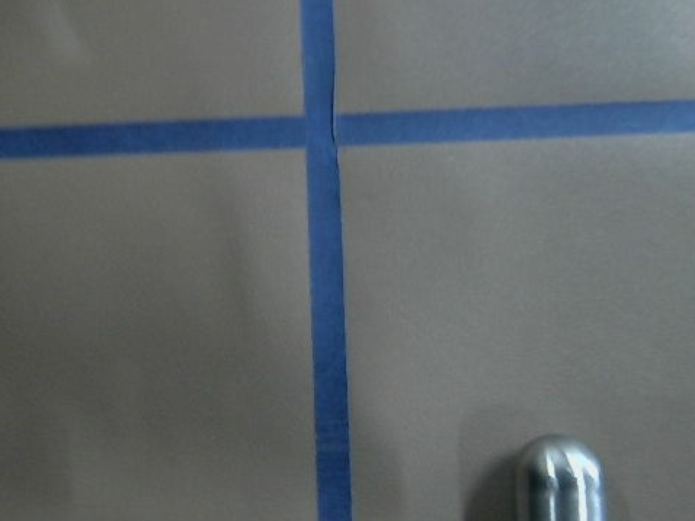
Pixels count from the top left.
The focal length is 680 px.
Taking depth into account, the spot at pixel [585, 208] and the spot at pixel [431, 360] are six centimetres apart.
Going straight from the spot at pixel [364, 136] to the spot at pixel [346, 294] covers five centimetres.
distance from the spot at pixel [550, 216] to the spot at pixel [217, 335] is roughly ten centimetres
